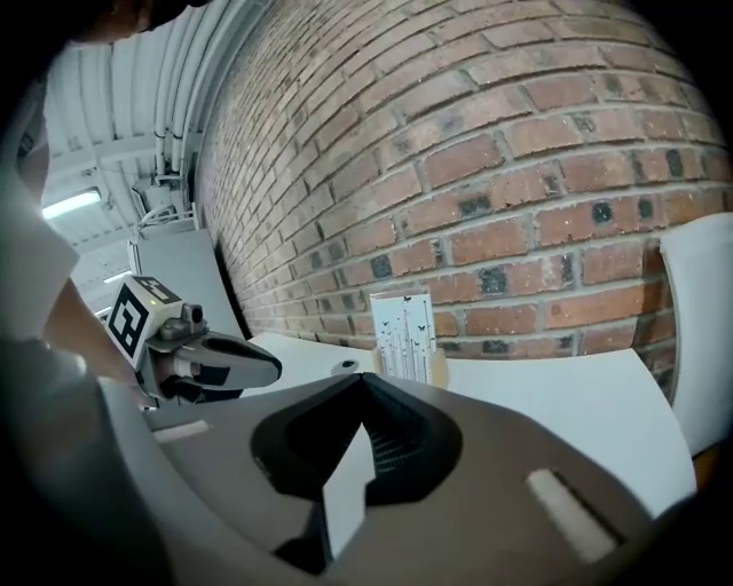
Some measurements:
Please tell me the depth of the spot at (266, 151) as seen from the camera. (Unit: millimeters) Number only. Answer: 417
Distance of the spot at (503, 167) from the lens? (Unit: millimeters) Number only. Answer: 156
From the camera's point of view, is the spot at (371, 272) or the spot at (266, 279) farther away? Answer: spot at (266, 279)
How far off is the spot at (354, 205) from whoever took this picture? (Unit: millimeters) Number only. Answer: 307
